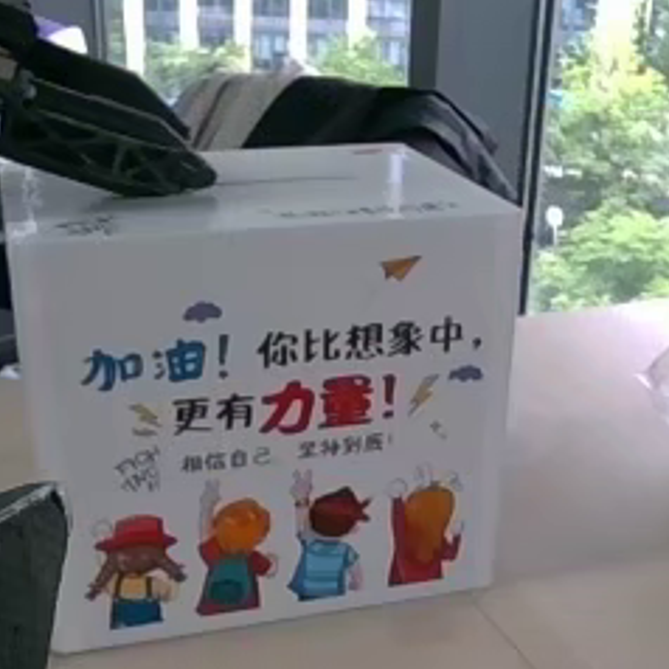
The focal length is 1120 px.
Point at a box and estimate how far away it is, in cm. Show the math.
Location: (265, 355)
Endpoints: (32, 409), (507, 356)
Span in pixels = √((507 - 32)² + (409 - 356)²) = 478 px
True span ≈ 15.2 cm
Distance from the camera = focal length × true span / span in pixels = 1120 × 15.2 / 478 = 35.6 cm
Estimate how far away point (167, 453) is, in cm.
35.0
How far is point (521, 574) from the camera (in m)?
0.422
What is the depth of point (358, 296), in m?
0.350
